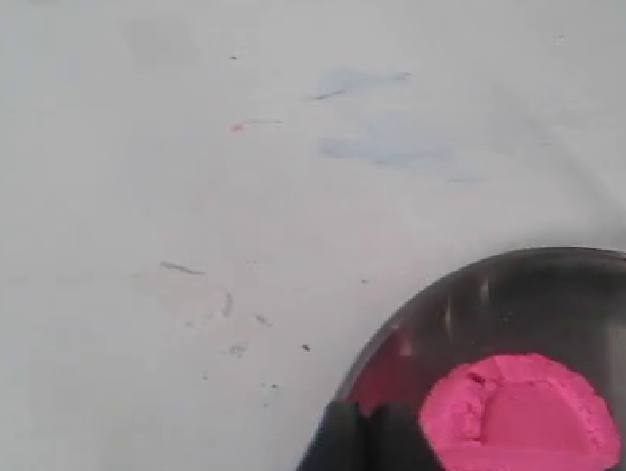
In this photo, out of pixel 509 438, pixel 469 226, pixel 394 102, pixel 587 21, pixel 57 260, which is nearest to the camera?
pixel 509 438

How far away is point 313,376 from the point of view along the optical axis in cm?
29.8

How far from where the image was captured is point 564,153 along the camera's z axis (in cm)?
38.6

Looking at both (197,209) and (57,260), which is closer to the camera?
(57,260)

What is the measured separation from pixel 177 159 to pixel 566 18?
24.4 cm

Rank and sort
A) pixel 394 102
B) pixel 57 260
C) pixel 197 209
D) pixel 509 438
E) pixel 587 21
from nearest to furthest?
pixel 509 438, pixel 57 260, pixel 197 209, pixel 394 102, pixel 587 21

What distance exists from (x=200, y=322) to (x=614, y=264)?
0.180 meters

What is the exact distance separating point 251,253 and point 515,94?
0.565 feet

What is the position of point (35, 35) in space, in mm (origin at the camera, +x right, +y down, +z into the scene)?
(-122, -88, 358)

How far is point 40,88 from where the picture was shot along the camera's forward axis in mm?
344

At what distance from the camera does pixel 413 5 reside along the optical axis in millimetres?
421

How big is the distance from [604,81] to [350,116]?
0.497ft

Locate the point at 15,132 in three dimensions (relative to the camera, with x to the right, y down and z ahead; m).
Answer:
(-0.121, -0.042, 0.330)

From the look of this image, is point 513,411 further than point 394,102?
No

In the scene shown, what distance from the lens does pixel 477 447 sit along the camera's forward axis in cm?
26.3

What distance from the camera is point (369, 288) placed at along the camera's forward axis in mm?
323

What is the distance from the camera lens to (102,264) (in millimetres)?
306

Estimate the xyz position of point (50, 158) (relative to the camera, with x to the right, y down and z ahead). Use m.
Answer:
(-0.106, -0.031, 0.327)

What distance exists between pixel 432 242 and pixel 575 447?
0.107 m

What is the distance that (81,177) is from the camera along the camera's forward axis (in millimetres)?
324

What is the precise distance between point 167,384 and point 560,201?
0.662ft

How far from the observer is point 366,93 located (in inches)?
14.98
